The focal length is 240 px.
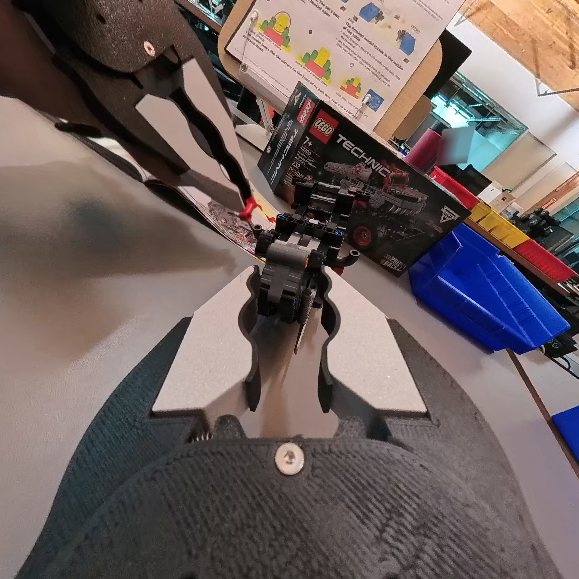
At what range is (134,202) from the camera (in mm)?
228

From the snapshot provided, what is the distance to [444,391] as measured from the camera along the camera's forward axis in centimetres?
6.7

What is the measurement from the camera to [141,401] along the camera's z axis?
0.064 m

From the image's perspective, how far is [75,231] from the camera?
179 mm

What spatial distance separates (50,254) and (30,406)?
0.098m

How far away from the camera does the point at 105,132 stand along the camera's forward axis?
15.8 centimetres

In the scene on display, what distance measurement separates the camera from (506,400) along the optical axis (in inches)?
13.27

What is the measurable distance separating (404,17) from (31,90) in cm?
53.8

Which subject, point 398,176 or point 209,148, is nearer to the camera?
point 209,148

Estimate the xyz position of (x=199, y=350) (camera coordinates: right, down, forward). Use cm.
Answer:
(-2.9, 2.0, 7.9)

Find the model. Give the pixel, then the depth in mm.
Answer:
[307,238], 193 mm

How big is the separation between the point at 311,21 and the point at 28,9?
46.0 centimetres

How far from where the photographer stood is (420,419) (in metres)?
0.061

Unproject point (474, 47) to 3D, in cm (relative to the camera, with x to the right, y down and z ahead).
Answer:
(356.5, -467.7, 468.8)

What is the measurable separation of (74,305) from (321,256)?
153 mm

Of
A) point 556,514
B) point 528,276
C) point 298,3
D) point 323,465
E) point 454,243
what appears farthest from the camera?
point 528,276

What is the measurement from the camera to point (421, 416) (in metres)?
0.062

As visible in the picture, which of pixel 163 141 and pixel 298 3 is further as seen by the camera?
pixel 298 3
